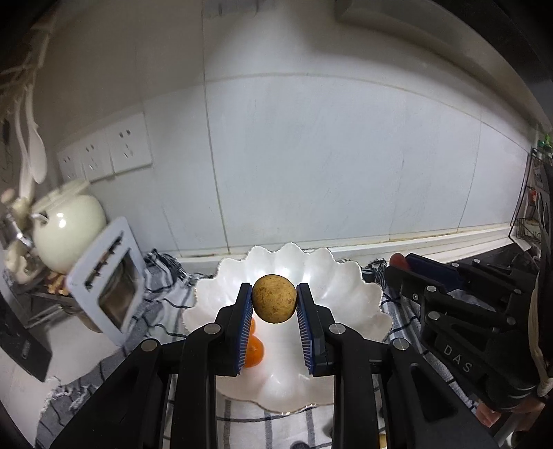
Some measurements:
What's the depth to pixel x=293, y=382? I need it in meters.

Approximately 0.229 m

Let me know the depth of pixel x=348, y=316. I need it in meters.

Approximately 0.305 m

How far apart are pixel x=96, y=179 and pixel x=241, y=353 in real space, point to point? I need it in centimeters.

Approximately 42.7 cm

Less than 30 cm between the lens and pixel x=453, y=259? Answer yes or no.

No

